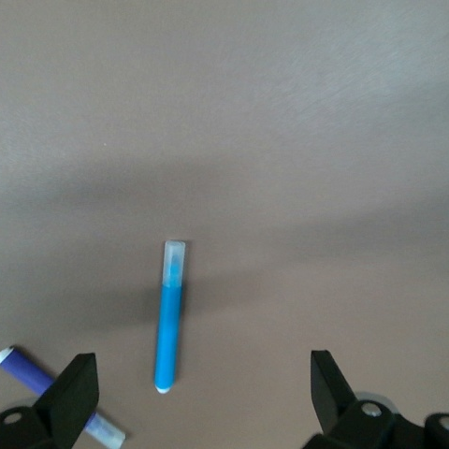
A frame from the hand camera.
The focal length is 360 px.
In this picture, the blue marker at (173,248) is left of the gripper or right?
Left
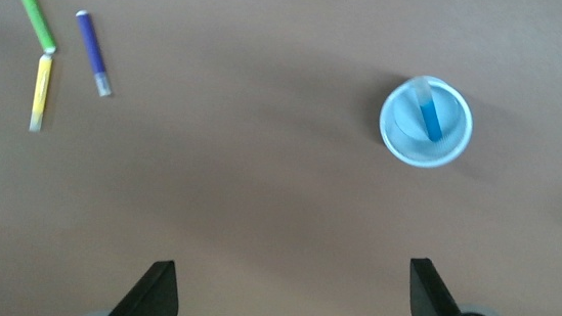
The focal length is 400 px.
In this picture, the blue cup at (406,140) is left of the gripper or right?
Right
